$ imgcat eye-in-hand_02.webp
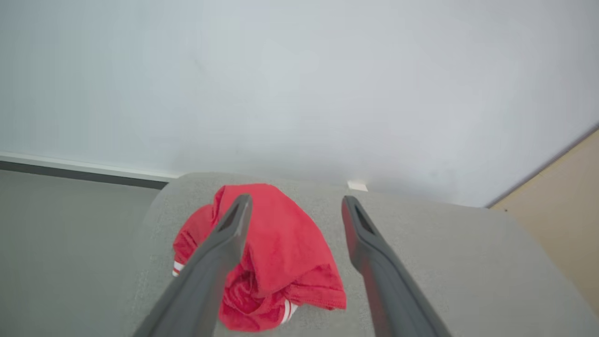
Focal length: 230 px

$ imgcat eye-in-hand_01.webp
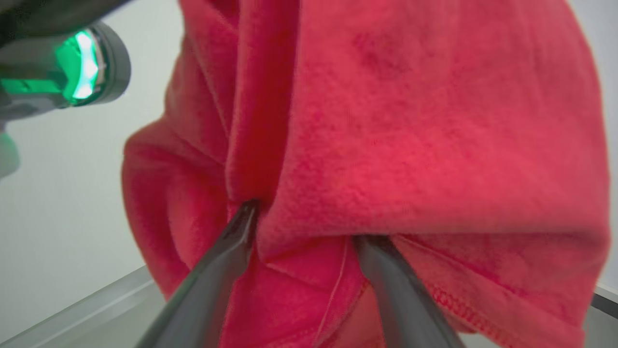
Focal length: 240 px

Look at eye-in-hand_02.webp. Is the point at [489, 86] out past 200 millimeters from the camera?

yes

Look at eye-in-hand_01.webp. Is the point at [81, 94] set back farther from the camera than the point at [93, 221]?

no

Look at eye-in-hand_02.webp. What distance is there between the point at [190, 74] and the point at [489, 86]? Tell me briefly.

Roughly 674 millimeters in a straight line.

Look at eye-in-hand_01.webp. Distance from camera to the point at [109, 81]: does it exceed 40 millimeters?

yes

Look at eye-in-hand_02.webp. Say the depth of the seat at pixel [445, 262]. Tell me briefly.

409 millimeters, roughly.

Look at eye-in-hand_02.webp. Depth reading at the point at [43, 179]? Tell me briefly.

That's 644 millimeters.

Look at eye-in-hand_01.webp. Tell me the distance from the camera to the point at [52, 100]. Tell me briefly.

It's 89 millimeters away.

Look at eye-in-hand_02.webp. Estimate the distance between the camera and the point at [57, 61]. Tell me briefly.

I'd say 432 millimeters.

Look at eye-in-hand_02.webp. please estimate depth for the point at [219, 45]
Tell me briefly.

About 440 millimeters.

